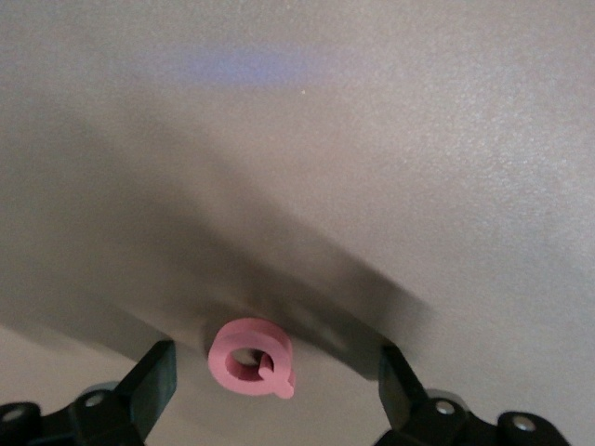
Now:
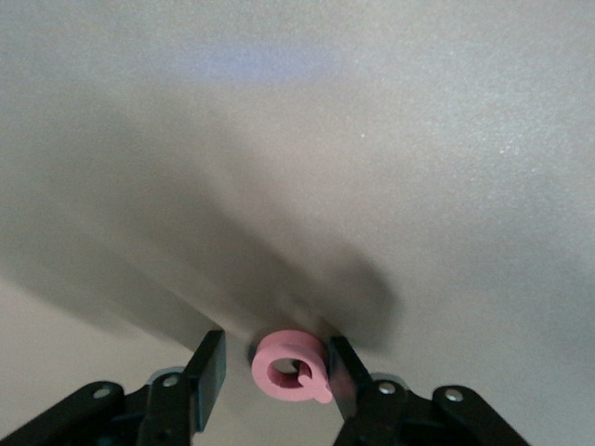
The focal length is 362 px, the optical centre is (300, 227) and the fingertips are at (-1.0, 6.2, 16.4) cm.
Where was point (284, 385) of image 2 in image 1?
[243, 377]
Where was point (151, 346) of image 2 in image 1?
[89, 357]
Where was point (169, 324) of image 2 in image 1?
[110, 337]
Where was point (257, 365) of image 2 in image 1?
[214, 355]
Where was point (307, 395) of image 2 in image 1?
[267, 389]
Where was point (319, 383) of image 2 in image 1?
[280, 376]
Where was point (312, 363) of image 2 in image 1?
[275, 355]
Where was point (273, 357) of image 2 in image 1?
[232, 346]
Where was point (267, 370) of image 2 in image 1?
[225, 360]
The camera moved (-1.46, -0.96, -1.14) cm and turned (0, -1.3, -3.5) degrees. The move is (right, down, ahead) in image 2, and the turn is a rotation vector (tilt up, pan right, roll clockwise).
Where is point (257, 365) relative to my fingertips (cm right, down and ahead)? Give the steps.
Same point in image 1: (214, 355)
Lens distortion: small
Without the rotation = (214, 355) rotated by (0, 1.3, 3.5) degrees = (215, 349)
Shift in x = 215 - 257 = -42 px
Pixels from centre = 215 - 300 = -85 px
Depth = (focal length · move right - pixels from centre · move ahead) / shift = (362 · (-1.46) - (-85) · (-1.14)) / (-42) = (-528.52 - 96.9) / (-42) = -625.42 / (-42) = 14.9 cm
Right of the camera = (x - centre x) · depth / focal length = (257 - 300) · 14.9 / 362 = -1.8 cm
Down from the camera = (y - centre y) · depth / focal length = (365 - 227) · 14.9 / 362 = 5.7 cm
From the fingertips = (right, down, depth) - fingertips = (-1.8, 5.7, 14.9) - (-1.0, 6.2, 16.4) = (-0.8, -0.5, -1.5) cm
Would the fingertips close on that exact spot? yes
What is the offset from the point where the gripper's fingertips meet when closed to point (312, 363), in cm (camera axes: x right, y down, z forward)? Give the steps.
Same point in image 1: (275, 355)
Lens distortion: small
Without the rotation = (275, 355) rotated by (0, 1.3, 3.5) degrees = (275, 353)
Shift in x = 275 - 312 = -37 px
Pixels from centre = 275 - 300 = -25 px
Depth = (focal length · move right - pixels from centre · move ahead) / shift = (362 · (-1.46) - (-25) · (-1.14)) / (-37) = (-528.52 - 28.5) / (-37) = -557.02 / (-37) = 15.1 cm
Right of the camera = (x - centre x) · depth / focal length = (312 - 300) · 15.1 / 362 = 0.5 cm
Down from the camera = (y - centre y) · depth / focal length = (363 - 227) · 15.1 / 362 = 5.7 cm
From the fingertips = (right, down, depth) - fingertips = (0.5, 5.7, 15.1) - (-1.0, 6.2, 16.4) = (1.5, -0.5, -1.3) cm
Would the fingertips close on that exact spot? yes
